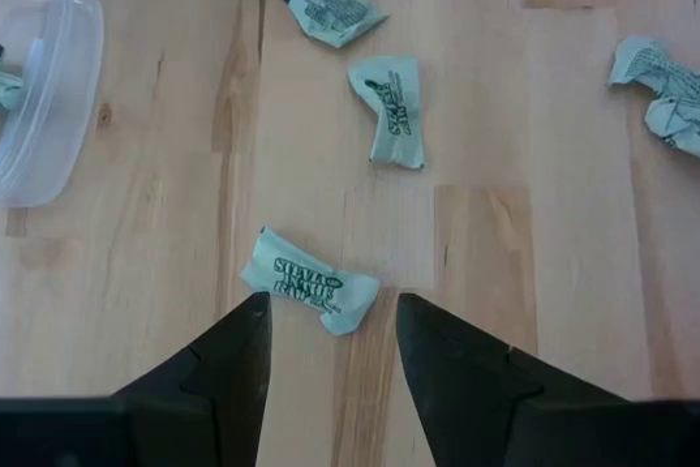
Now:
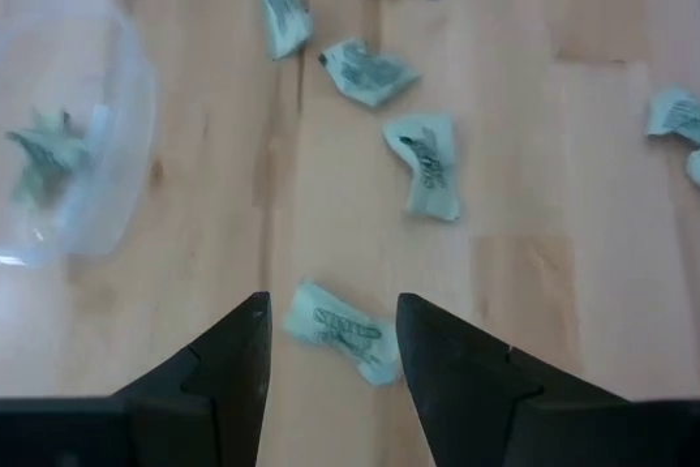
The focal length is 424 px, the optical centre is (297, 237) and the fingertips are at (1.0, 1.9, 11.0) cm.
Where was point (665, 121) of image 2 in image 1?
[628, 70]
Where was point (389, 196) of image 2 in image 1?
[352, 142]
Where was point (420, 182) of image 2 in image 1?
[386, 128]
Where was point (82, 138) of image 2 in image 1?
[19, 75]
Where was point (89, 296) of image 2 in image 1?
[33, 247]
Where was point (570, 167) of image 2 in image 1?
[534, 116]
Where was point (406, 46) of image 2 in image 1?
out of view
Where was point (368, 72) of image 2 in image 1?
[333, 10]
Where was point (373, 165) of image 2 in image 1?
[336, 109]
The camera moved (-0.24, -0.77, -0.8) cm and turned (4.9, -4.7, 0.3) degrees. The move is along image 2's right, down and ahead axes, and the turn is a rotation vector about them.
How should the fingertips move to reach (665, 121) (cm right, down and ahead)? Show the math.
Same point in image 1: (628, 70)
Lens distortion: small
Corrected for the turn = (628, 70) rotated by (-4.9, 4.7, -0.3) degrees = (675, 99)
Parallax in y = 99 − 121 = -22 px
Pixels from centre = 99 − 237 = -138 px
Depth = (focal length × move down − pixels from centre × move ahead) / parallax = (424 × (-0.77) − (-138) × (-0.8)) / (-22) = (-326.48 − 110.4) / (-22) = -436.88 / (-22) = 19.9 cm
Right of the camera ≈ 17.5 cm
Down from the camera ≈ -5.5 cm
Offset = (right, down, depth) − fingertips = (17.5, -5.5, 19.9) − (1.0, 1.9, 11.0) = (16.5, -7.4, 8.9) cm
Between the fingers? no
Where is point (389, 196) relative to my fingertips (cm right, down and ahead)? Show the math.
Same point in image 1: (352, 142)
Lens distortion: small
Corrected for the turn = (352, 142) rotated by (-4.9, 4.7, -0.3) degrees = (386, 178)
Parallax in y = 178 − 196 = -18 px
Pixels from centre = 178 − 237 = -59 px
Depth = (focal length × move down − pixels from centre × move ahead) / parallax = (424 × (-0.77) − (-59) × (-0.8)) / (-18) = (-326.48 − 47.2) / (-18) = -373.68 / (-18) = 20.8 cm
Right of the camera = (x − centre x) × depth / focal length = (389 − 297) × 20.8 / 424 = 4.5 cm
Down from the camera = (y − centre y) × depth / focal length = (196 − 237) × 20.8 / 424 = -2.0 cm
Offset = (right, down, depth) − fingertips = (4.5, -2.0, 20.8) − (1.0, 1.9, 11.0) = (3.5, -3.9, 9.8) cm
Between the fingers? no
